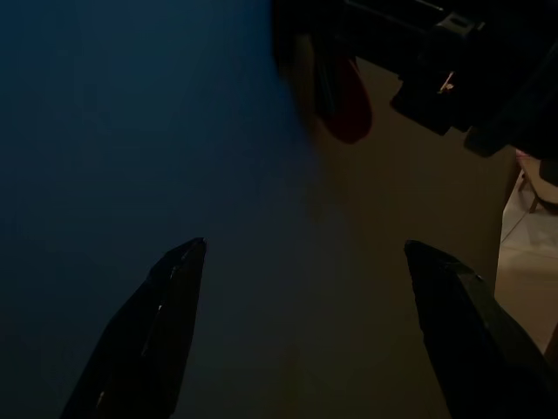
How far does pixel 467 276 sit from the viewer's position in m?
0.080

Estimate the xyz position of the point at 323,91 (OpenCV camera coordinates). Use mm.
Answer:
(24, -66, 192)

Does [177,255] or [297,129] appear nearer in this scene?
[177,255]

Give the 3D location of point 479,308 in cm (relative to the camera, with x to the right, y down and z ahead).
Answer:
(4.2, 2.1, 7.2)

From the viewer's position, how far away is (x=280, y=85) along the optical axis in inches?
7.35

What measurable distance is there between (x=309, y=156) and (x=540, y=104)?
112 mm

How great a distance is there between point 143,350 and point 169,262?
0.026 meters

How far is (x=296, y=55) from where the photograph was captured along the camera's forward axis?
19.0 cm

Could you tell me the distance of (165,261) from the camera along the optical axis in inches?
3.47

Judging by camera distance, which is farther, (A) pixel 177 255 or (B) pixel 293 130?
(B) pixel 293 130

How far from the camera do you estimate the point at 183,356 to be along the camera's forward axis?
8.4 cm

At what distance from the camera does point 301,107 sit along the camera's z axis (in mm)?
199

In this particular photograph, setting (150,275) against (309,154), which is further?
(309,154)

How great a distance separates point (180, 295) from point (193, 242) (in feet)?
0.069

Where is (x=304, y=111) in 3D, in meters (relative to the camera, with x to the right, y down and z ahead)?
(0.014, -0.057, 0.200)

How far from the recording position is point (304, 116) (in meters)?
0.201

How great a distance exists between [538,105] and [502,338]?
0.105m

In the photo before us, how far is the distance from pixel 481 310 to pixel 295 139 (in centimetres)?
14.5

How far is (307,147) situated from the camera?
205 millimetres

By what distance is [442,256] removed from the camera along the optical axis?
0.088 m

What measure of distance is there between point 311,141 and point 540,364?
0.163 metres
